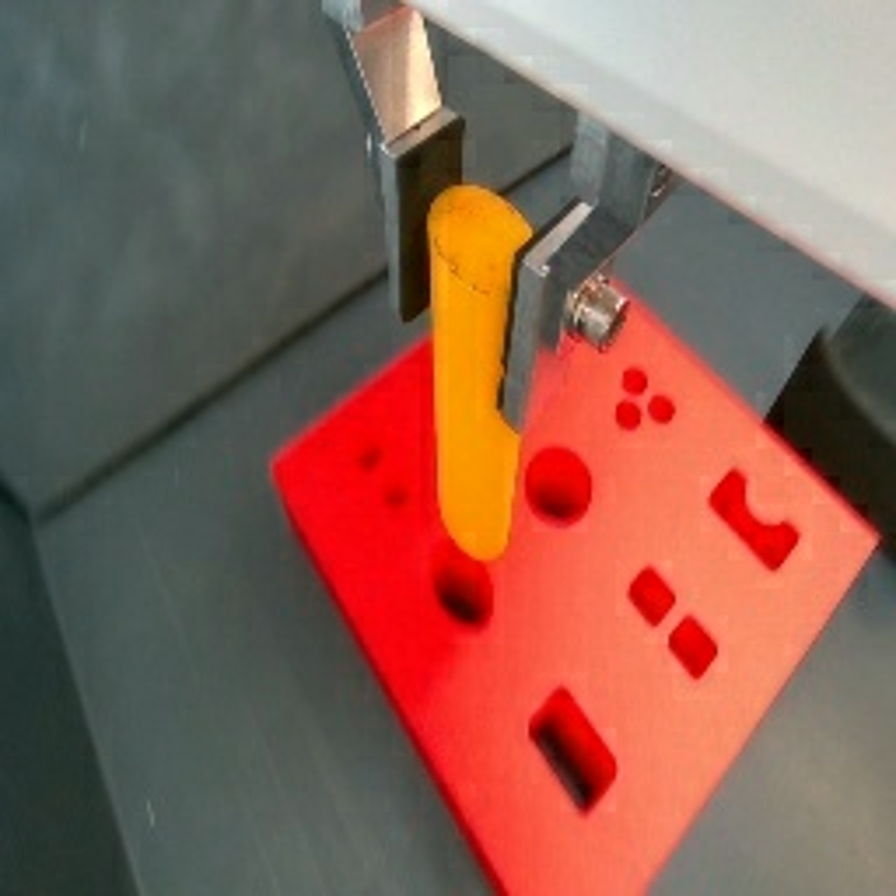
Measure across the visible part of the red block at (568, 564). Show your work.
Physical size ≈ 22.9 cm
Edges: (406, 727), (733, 400)
Size in the image = sqrt((733 - 406)^2 + (727 - 400)^2) = 462 px
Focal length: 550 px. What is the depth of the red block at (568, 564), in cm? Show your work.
Distance from the camera = focal length * physical size / size in the image = 550 * 22.9 / 462 = 27.3 cm
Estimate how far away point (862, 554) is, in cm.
27.6
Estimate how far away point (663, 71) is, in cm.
6.6
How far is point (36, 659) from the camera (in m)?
0.285
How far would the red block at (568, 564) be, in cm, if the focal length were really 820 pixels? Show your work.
Distance from the camera = focal length * physical size / size in the image = 820 * 22.9 / 462 = 40.6 cm
